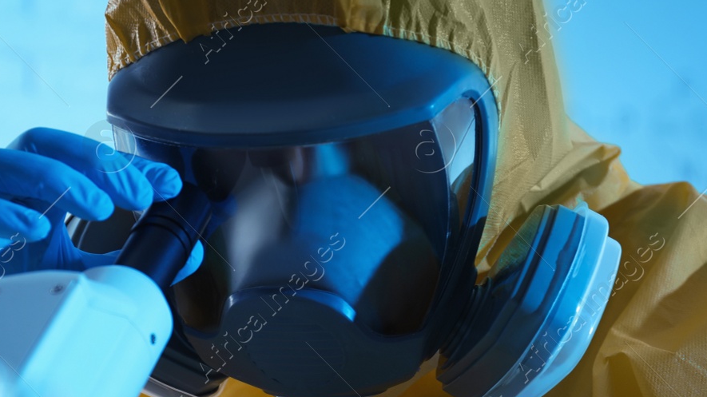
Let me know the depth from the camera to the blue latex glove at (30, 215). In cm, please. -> 62.9 centimeters
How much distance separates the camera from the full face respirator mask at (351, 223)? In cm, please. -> 63.7 centimeters
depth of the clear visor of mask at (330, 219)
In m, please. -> 0.634 meters
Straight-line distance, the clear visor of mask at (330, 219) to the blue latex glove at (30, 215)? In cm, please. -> 13.9 centimeters
